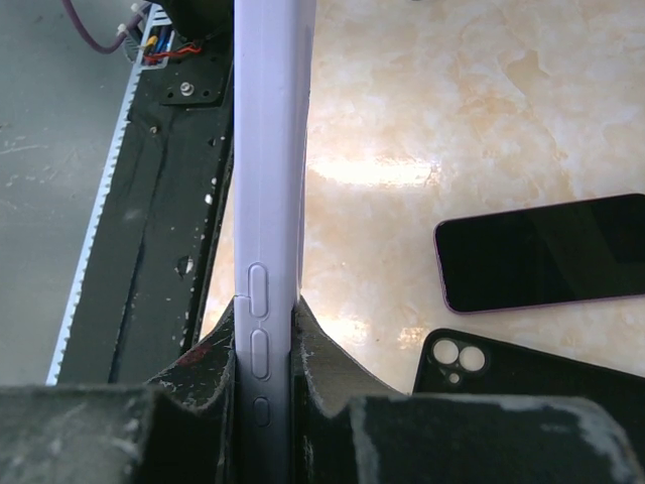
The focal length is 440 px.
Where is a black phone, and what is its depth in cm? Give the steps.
Pixel: (577, 251)
Opposite edges: (550, 206), (563, 302)
Apparent size = sqrt((563 - 550)^2 + (302 - 206)^2) = 97 px
True size ≈ 6.9 cm
Distance = focal length * true size / apparent size = 440 * 6.9 / 97 = 31.3 cm
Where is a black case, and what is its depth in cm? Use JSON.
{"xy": [522, 372], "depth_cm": 29.0}
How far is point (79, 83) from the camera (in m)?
0.491
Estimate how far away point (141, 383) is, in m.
0.368
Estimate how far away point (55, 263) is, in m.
0.426
